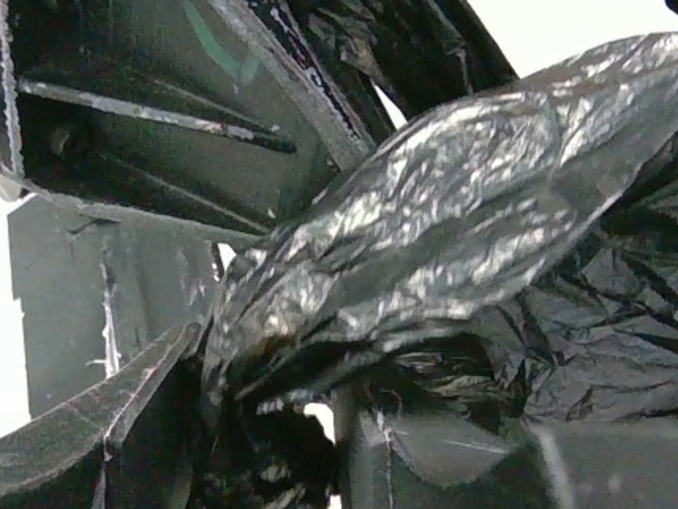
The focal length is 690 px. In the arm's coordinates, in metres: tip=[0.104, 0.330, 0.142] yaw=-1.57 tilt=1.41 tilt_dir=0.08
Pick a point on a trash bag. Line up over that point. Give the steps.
Trash bag: pixel (395, 32)
Spot straight below the gripper: (435, 462)
Gap right in the picture: about 0.046 m (as if seen from straight overhead; perspective puts the point's pixel left of the landing spot)
Gap up in the picture: about 0.032 m
Picture right, in the arm's axes = (cos(yaw), sin(yaw)) = (cos(-1.57), sin(-1.57)) = (0.001, -1.000)
Picture up, in the arm's axes = (-sin(yaw), cos(yaw)) = (1.000, 0.001)
Move = gap right * picture right + gap up * picture up = 0.046 * (0.001, -1.000) + 0.032 * (1.000, 0.001) = (0.032, -0.046) m
Target = tip + move = (0.104, 0.330) + (0.032, -0.046) = (0.136, 0.284) m
Distance to move = sqrt(0.032^2 + (-0.046)^2) = 0.056 m
Lined up already (within 0.02 m)? 0.056 >= 0.02, so no
